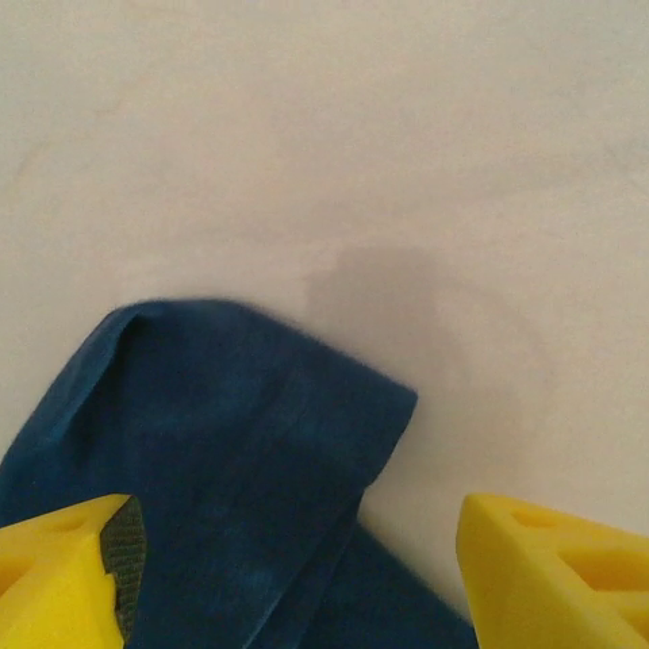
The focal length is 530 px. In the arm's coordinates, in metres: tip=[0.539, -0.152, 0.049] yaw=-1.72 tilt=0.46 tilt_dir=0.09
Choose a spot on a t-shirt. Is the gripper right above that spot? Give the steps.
T-shirt: pixel (222, 461)
Going straight down, the gripper lands at: (306, 496)
Gap right in the image ~ -0.017 m
Gap up in the image ~ 0.008 m
Image right, in the arm's axes = (cos(yaw), sin(yaw)) = (cos(-1.72), sin(-1.72)) = (-0.149, -0.989)
Image up, in the arm's axes = (-sin(yaw), cos(yaw)) = (0.989, -0.149)
Move = gap right * image right + gap up * image up = -0.017 * (-0.149, -0.989) + 0.008 * (0.989, -0.149) = (0.010, 0.016) m
Goal = tip + move = (0.539, -0.152) + (0.010, 0.016) = (0.549, -0.136) m
Distance to move = sqrt(0.010**2 + 0.016**2) = 0.019 m
Lined up (within 0.02 m)? 0.019 < 0.02, so yes
